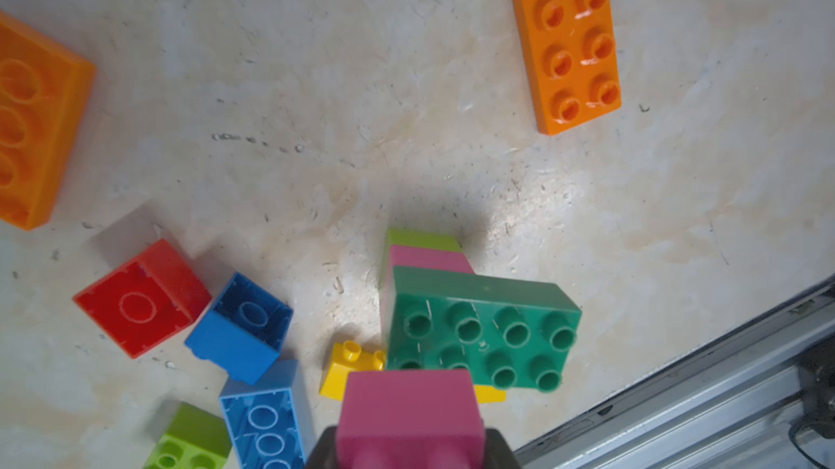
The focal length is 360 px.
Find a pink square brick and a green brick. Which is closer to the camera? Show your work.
Pink square brick: pixel (412, 432), depth ~ 7.7 cm
Green brick: pixel (181, 468), depth ~ 17.3 cm
Depths: 7.7 < 17.3
Closer to the camera: pink square brick
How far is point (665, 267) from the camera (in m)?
0.183
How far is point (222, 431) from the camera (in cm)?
18.2
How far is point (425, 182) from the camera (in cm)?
15.5
